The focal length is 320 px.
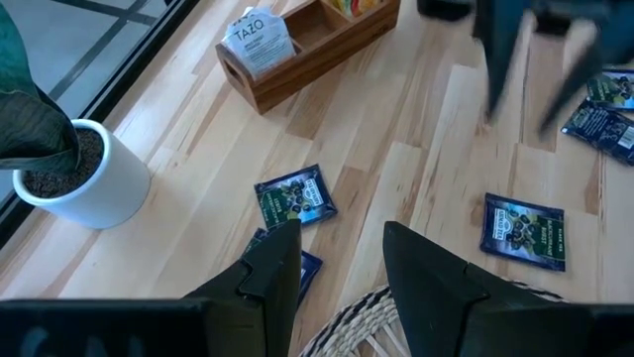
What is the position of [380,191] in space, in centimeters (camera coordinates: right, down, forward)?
(6.8, 1.2, 35.2)

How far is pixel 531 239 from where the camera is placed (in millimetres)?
313

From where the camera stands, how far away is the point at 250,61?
37.4 centimetres

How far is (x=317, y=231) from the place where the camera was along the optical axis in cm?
33.7

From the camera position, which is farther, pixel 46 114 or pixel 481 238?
pixel 481 238

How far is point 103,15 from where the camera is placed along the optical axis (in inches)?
77.83

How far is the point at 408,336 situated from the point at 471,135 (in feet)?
1.125

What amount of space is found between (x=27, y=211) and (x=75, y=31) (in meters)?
2.151

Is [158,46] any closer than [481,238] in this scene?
No

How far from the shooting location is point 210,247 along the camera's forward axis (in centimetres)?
33.6

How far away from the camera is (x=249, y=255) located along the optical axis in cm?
7.6

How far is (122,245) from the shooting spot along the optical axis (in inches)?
13.49

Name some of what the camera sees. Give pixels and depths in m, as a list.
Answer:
- sachet [295,194]: 0.352 m

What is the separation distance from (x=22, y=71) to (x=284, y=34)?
249 mm

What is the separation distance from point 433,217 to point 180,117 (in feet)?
1.092

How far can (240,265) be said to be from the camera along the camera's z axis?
0.235 ft

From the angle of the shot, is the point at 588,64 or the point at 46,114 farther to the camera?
the point at 46,114

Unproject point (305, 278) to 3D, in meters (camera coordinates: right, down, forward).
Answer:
(-0.013, 0.094, 0.313)
